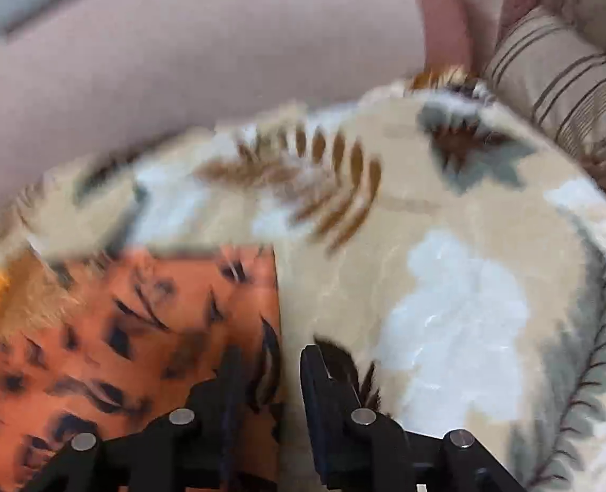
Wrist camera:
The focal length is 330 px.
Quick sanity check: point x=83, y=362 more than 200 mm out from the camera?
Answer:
nope
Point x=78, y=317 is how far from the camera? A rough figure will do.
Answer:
around 160 mm
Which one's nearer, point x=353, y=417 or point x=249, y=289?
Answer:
point x=353, y=417
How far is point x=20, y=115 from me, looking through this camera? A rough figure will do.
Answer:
around 254 mm
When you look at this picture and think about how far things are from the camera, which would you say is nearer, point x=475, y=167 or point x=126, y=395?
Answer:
point x=126, y=395
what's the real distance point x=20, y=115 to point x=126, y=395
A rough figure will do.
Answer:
around 357 mm
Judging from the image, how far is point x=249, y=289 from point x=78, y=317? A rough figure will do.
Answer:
around 109 mm
